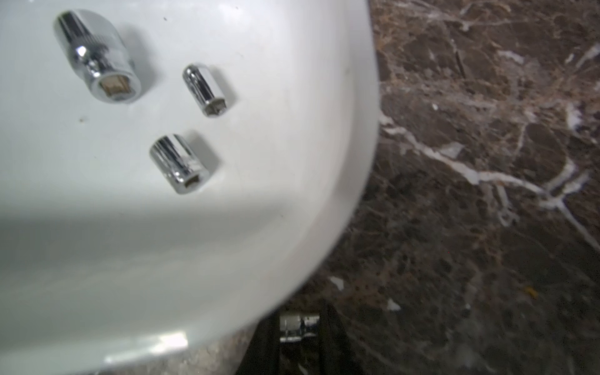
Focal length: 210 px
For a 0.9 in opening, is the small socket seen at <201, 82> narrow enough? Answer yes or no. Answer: yes
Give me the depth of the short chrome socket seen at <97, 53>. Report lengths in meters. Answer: ~0.093 m
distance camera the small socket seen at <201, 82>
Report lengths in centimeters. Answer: ~10.4 cm
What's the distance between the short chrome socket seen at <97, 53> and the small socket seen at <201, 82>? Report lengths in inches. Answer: ~1.7 in
